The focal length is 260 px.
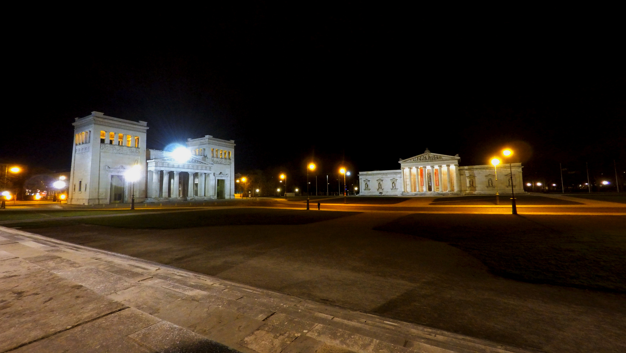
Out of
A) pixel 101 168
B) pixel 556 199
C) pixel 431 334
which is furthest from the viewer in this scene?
pixel 101 168

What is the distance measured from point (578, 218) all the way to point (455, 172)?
6548cm

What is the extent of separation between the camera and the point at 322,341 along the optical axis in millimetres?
3329

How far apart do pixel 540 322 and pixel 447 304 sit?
4.32ft

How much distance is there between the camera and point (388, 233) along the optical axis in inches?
482

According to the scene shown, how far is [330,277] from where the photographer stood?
6.51 m

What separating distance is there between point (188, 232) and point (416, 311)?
11.9 metres

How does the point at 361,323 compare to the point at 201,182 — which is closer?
the point at 361,323

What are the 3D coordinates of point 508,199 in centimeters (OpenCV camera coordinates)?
(2860, 346, 3784)

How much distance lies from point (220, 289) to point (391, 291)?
138 inches

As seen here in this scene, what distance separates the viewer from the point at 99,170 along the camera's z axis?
48.0m

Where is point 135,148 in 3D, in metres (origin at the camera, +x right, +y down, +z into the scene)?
(-35.14, -5.58, 53.06)

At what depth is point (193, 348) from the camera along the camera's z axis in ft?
10.6

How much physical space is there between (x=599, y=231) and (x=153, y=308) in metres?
16.4

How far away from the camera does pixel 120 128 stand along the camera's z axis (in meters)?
51.0

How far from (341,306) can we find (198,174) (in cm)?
7035

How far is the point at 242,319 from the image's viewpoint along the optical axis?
401 cm

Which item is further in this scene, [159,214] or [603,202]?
[603,202]

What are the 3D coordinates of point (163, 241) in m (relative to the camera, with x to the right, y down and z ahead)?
(-6.33, 2.76, 11.41)

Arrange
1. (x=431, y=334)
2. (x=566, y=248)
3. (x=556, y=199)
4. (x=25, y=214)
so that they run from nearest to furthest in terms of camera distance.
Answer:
(x=431, y=334) < (x=566, y=248) < (x=25, y=214) < (x=556, y=199)

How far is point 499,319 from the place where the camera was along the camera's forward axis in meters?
4.21

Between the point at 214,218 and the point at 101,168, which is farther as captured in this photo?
the point at 101,168

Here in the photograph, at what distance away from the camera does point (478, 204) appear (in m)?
29.6
